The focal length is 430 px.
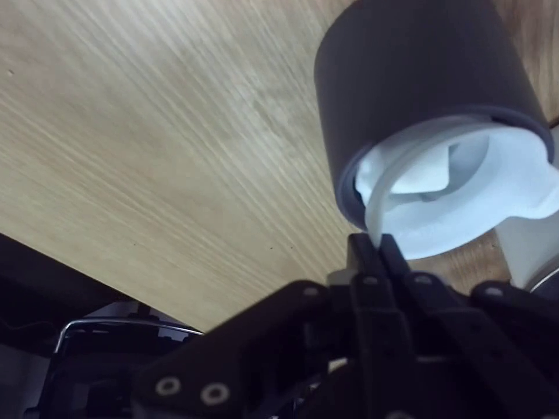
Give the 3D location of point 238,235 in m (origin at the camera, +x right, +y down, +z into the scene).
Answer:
(-0.035, 0.023, 0.366)

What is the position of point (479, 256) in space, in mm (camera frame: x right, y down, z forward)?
(187, 45, 392)

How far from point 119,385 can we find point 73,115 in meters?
1.433

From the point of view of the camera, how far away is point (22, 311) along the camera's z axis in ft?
7.871

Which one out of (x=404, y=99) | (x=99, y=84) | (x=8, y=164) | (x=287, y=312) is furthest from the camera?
(x=8, y=164)

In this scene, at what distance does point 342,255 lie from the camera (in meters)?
0.391

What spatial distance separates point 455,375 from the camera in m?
0.090

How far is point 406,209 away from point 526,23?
0.118 metres

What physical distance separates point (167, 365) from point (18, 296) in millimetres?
2577

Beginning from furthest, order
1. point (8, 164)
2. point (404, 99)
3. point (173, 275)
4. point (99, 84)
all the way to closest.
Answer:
point (173, 275) → point (8, 164) → point (99, 84) → point (404, 99)

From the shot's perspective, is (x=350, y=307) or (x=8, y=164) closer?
(x=350, y=307)

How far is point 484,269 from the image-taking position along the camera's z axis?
0.415m

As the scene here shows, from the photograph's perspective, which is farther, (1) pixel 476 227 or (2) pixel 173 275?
(2) pixel 173 275

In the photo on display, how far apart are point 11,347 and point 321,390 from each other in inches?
126.99

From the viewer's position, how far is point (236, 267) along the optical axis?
0.413 metres

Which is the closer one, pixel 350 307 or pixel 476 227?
pixel 350 307

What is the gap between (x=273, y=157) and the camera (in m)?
0.285

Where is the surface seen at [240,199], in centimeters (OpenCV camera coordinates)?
(-2.9, -0.7, 32.3)

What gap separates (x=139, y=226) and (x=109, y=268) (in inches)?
3.38

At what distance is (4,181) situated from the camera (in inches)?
12.15

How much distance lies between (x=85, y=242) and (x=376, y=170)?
0.302m

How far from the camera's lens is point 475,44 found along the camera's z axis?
15.7 cm

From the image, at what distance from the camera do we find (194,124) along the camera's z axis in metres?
0.262
